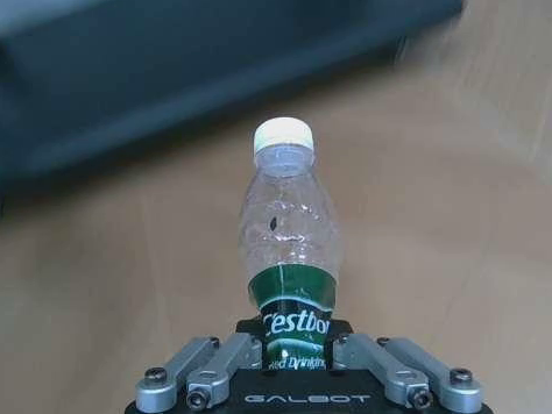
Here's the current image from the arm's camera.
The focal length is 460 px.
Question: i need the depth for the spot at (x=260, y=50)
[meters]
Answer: 0.413 meters.

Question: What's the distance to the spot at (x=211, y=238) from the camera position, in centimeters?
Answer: 38.5 centimeters.

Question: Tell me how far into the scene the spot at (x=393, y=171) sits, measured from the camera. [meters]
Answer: 0.398 meters.

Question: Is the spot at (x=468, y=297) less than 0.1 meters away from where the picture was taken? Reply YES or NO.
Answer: NO.

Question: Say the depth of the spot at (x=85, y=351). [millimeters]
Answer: 330 millimeters.

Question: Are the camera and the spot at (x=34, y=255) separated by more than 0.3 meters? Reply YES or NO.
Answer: YES.

